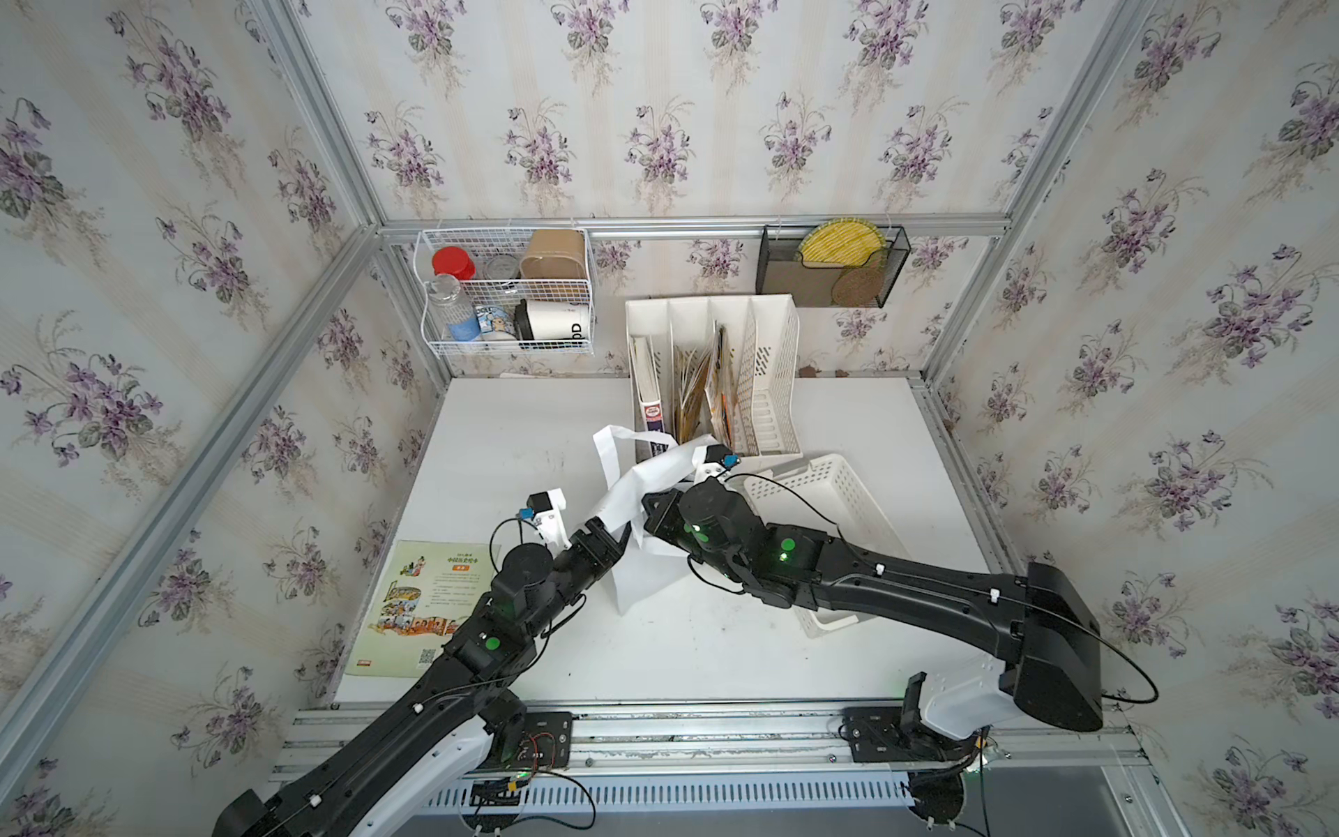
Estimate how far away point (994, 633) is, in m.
0.433
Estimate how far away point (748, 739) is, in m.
0.762
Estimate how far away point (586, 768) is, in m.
0.726
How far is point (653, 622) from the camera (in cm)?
86.3
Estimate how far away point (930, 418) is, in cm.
117.4
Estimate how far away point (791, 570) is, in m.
0.532
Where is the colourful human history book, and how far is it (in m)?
(720, 371), 0.923 m
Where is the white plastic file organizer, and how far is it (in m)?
(726, 366), 0.902 m
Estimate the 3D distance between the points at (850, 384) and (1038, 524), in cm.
48.0
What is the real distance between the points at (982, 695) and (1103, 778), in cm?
41.5
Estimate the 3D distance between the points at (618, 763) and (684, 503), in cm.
45.1
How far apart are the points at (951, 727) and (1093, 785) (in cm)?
32.4
